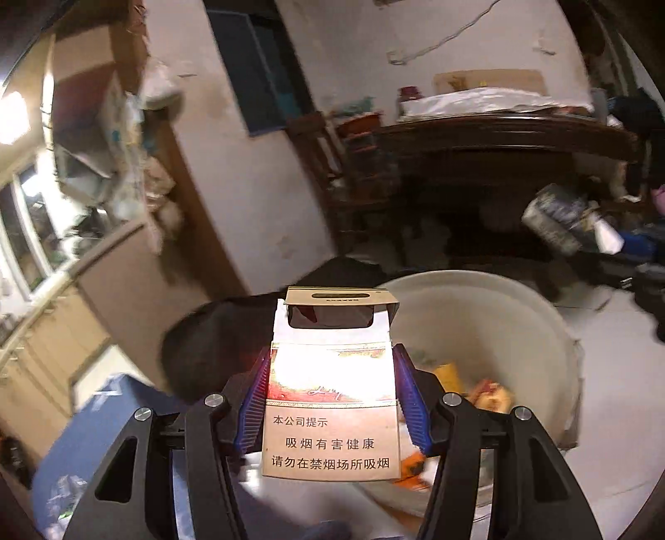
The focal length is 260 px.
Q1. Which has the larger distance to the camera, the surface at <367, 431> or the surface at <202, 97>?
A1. surface at <202, 97>

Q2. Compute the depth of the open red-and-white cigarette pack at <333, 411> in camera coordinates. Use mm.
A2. 93

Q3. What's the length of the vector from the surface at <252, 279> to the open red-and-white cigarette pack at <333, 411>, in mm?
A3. 1034

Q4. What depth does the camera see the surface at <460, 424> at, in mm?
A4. 62

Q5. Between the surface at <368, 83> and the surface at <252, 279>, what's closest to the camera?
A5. surface at <252, 279>

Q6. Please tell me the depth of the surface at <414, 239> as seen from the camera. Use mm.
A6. 1534

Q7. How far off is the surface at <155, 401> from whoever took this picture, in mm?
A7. 379

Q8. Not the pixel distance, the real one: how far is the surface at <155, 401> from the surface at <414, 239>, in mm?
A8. 1531

